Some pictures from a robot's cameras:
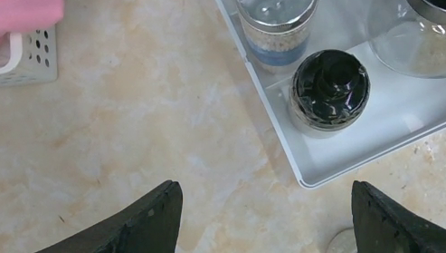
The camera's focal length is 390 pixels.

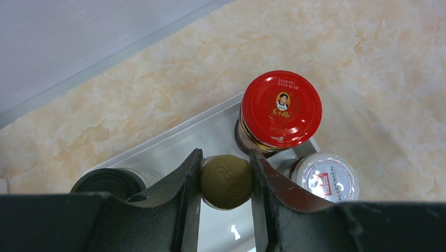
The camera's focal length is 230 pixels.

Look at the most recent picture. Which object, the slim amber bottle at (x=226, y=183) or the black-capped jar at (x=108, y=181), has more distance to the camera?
The black-capped jar
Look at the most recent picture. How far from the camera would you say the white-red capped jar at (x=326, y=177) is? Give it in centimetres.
21.3 centimeters
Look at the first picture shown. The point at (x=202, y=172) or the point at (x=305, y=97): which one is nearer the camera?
The point at (x=305, y=97)
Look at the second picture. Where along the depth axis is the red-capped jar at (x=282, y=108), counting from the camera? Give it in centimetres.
18.4 centimeters
